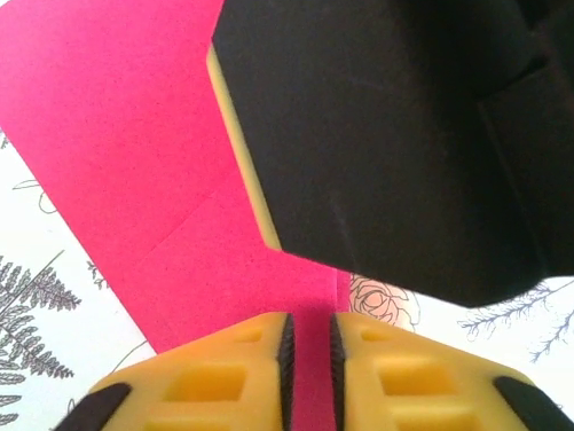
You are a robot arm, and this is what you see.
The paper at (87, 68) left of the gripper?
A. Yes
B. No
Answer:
A.
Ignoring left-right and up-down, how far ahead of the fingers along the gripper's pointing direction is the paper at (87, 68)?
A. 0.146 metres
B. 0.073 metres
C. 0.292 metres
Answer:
B.
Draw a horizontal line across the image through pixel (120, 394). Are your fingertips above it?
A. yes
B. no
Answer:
A.
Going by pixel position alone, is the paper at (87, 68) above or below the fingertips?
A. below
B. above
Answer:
B.
